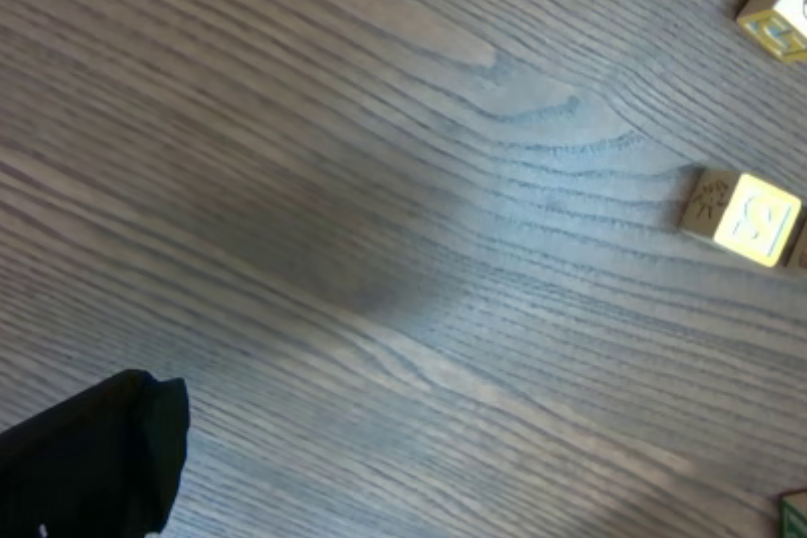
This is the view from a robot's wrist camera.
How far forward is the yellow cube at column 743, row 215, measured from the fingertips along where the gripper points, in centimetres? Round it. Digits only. 16
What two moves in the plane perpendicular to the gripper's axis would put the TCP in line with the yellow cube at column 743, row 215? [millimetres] 104 to the right and 55 down
